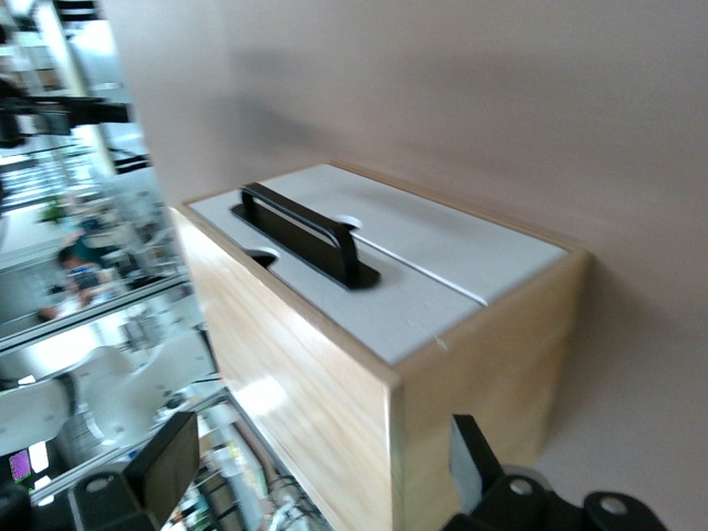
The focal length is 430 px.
Measure the surface at (686, 163) to the surface at (447, 91), straight line. Reply in plain English.
Answer:
Looks like 19.2 cm.
How far from the camera would you say the surface at (207, 107) is? Reply in plain English.
Answer:
Looks like 80.6 cm.
Judge whether the surface at (686, 163) lies more than 50 cm away from the camera.
Answer:
no
Report the point-to-point distance between the surface at (207, 107) and the surface at (272, 56). Reply in plain English.
Answer:
It's about 29.1 cm.
How far is the surface at (551, 237) from where the picture was taken? Reply in plain English.
Answer:
The camera is 33.4 cm from the surface at (551, 237).
Report the depth value at the surface at (271, 27). Reply in plain English.
Answer:
Depth: 54.8 cm.
